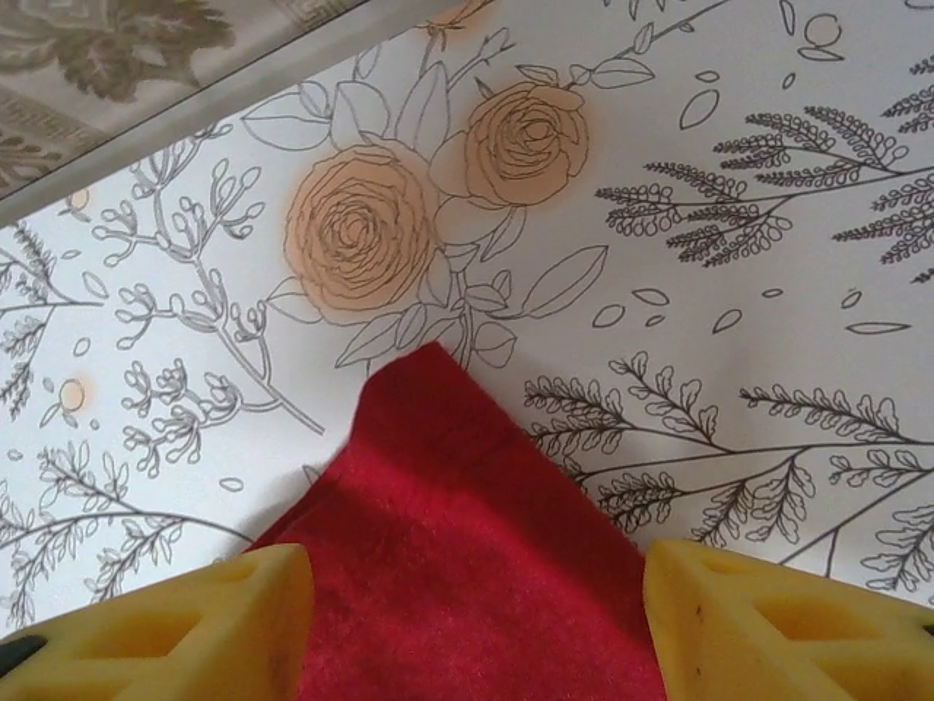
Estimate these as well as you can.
How far off are the gripper fingertips from the red cloth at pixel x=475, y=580, in cm? Digits only. Answer: 2.3
